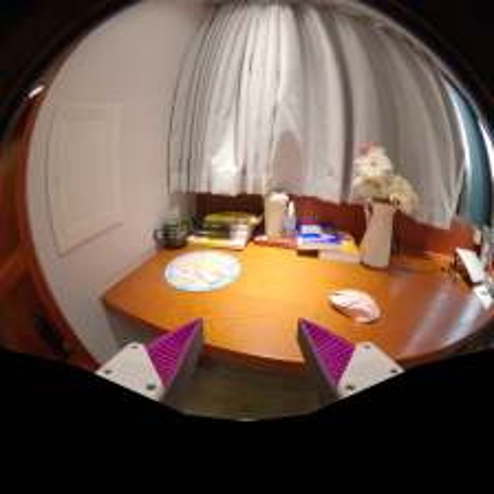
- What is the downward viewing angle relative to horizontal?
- 25°.
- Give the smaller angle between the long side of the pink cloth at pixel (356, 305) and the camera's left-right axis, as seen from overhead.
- 48°.
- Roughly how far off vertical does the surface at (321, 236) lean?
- 85°.
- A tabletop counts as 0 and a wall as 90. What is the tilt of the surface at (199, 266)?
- 0°.
